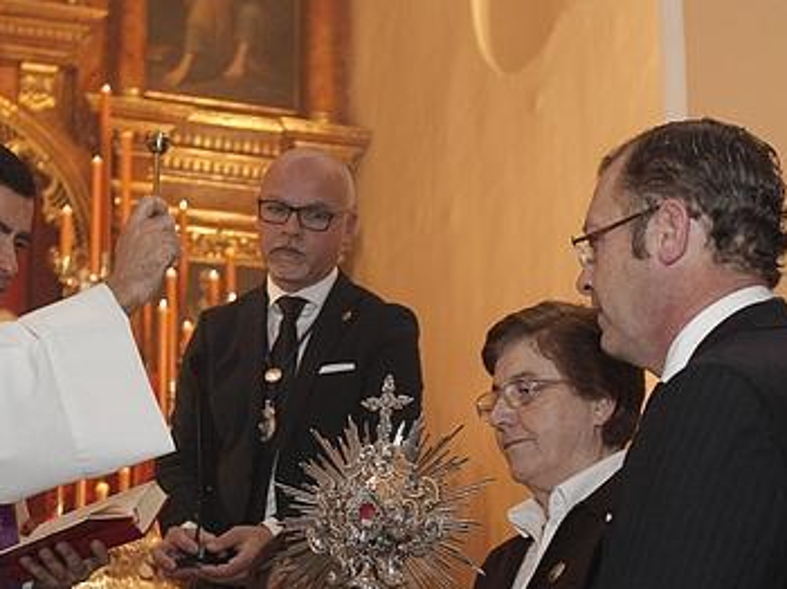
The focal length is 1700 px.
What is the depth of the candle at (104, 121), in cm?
843.0
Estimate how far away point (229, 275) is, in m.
8.56
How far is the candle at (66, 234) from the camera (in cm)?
780.5
